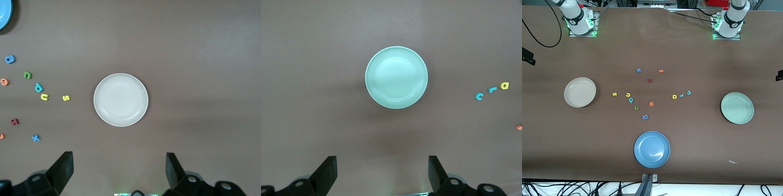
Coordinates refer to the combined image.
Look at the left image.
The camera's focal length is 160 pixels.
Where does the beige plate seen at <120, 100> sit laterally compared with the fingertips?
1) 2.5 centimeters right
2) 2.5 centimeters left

2) 2.5 centimeters left

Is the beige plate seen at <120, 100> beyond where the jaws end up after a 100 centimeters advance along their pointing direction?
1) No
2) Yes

1) No

